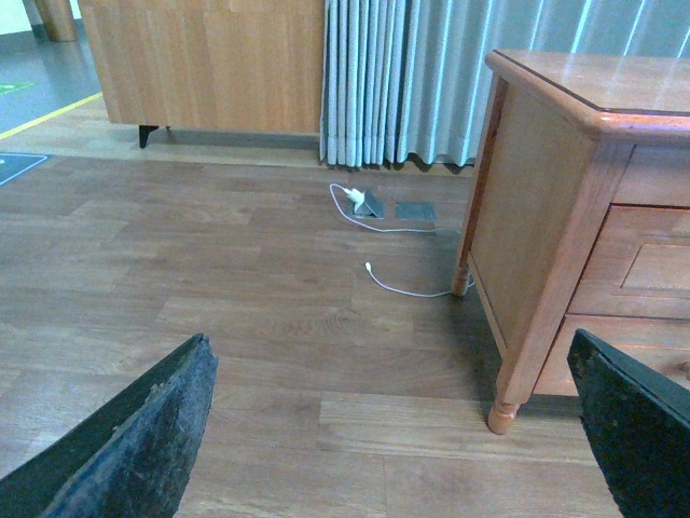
I want to know how far point (604, 410) is from the camera.
The estimated depth of point (604, 410) from the camera is 3.4 inches.
How far does point (686, 339) lie from the point of view of this shot?
The camera is separated from point (686, 339) by 21.3 inches.
How much more depth does point (226, 28) have than point (38, 237)?
Point (226, 28) sits deeper in the scene than point (38, 237), by 12.1 inches.
Tell me the distance from the viewpoint to point (323, 268).
Point (323, 268) appears at a camera distance of 42.1 inches.
How far off is point (323, 268) from point (38, 237)?
Going straight from point (38, 237) to point (323, 268) covers 29.9 inches.
Which one's nearer, point (159, 277) or point (551, 213)?
In the comparison between point (159, 277) and point (551, 213), the closer to the camera is point (551, 213).
